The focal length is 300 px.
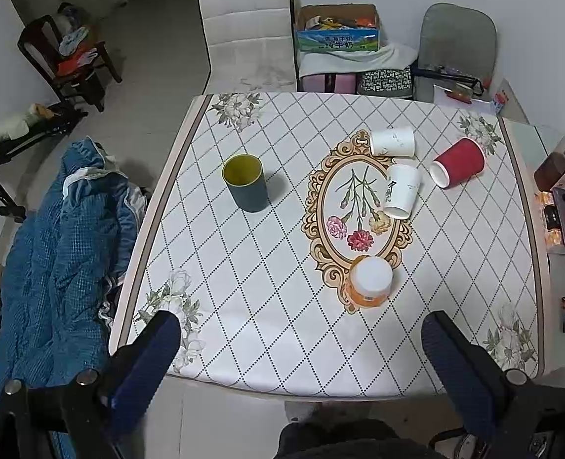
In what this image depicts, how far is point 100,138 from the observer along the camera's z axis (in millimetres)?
1891

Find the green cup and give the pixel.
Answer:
(244,183)

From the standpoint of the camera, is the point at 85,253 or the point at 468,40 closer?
the point at 85,253

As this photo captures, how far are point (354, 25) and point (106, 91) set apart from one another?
2.196 m

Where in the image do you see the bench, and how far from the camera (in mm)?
[248, 310], 538 mm

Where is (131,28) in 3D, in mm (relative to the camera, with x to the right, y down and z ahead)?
(-1910, -2442, 2761)

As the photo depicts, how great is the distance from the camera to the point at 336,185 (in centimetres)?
63.3

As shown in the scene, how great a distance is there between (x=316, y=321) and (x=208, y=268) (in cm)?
23.2

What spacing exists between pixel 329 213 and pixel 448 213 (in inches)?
10.42

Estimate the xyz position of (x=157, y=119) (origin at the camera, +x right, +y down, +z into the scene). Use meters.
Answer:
(-0.887, -0.763, 1.888)

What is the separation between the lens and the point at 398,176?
0.558m

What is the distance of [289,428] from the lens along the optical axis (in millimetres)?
971

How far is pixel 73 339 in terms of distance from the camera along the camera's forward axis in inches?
35.23

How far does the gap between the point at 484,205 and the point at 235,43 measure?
1268 millimetres

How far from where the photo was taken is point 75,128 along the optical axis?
1994mm

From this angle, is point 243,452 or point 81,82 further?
point 81,82

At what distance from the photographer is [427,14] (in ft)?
3.347

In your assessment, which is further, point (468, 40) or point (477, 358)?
point (468, 40)

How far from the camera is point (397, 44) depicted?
1.149 metres
